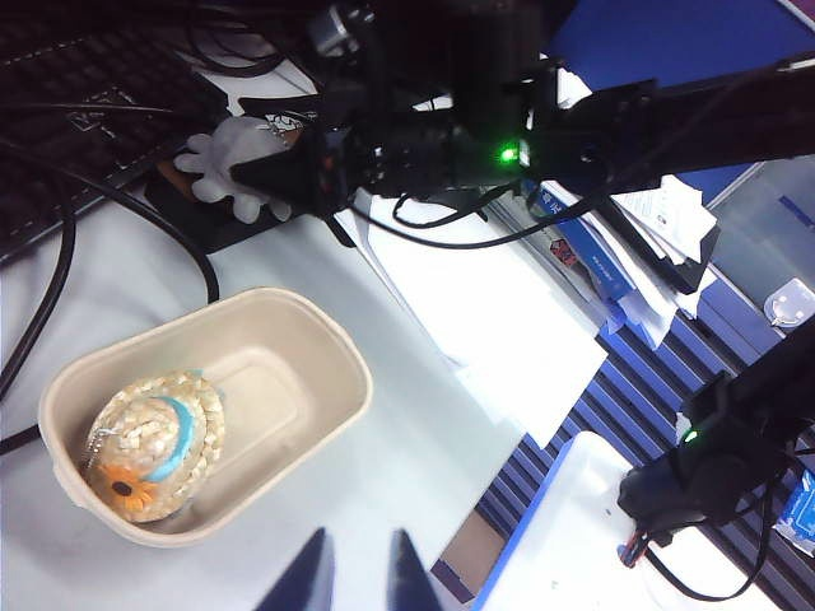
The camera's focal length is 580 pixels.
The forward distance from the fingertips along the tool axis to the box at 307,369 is 0.270 meters.
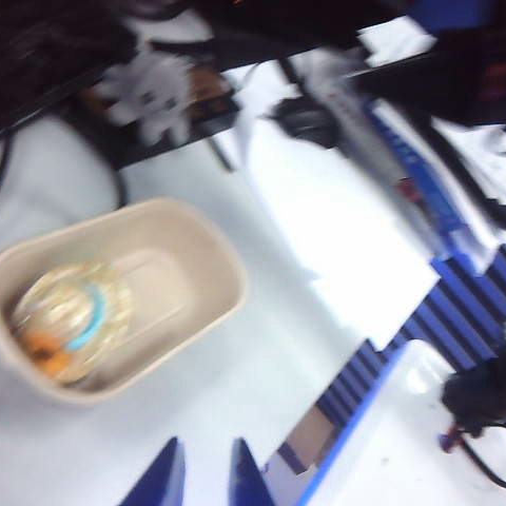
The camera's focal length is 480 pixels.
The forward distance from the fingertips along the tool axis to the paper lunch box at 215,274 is 0.269 meters.
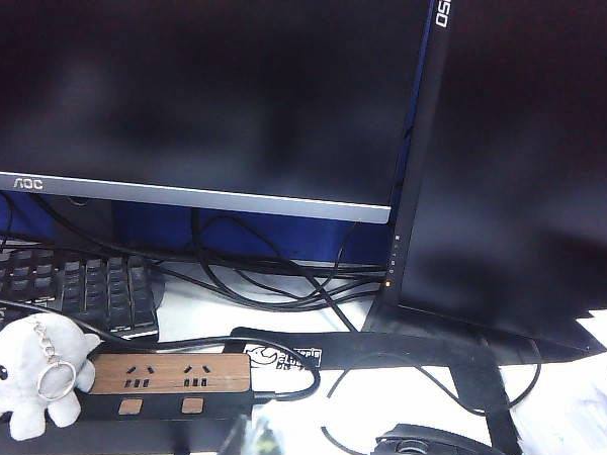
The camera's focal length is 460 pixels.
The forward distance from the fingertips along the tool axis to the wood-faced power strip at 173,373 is 0.184 meters.
